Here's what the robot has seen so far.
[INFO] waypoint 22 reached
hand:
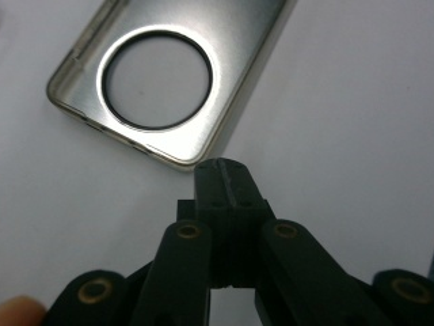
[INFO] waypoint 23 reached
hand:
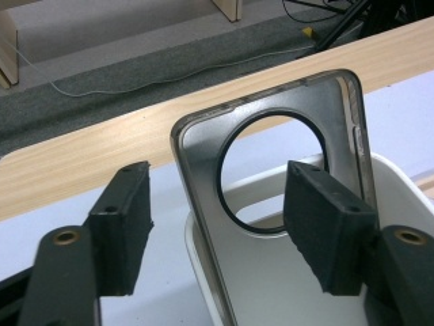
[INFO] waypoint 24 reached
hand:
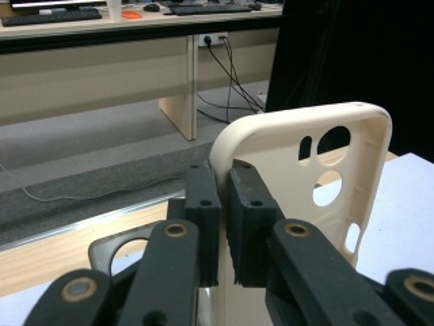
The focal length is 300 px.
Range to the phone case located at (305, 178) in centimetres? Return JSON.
{"value_cm": 17.2}

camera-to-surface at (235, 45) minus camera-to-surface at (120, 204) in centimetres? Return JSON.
{"value_cm": 23.5}

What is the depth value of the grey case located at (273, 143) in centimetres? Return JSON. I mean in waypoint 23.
{"value_cm": 26.6}

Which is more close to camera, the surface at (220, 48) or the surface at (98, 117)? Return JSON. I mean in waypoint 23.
{"value": "surface at (98, 117)"}

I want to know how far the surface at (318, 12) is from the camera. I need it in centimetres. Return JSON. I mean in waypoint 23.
{"value_cm": 167.7}

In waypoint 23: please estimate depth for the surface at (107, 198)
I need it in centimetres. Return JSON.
{"value_cm": 7.6}

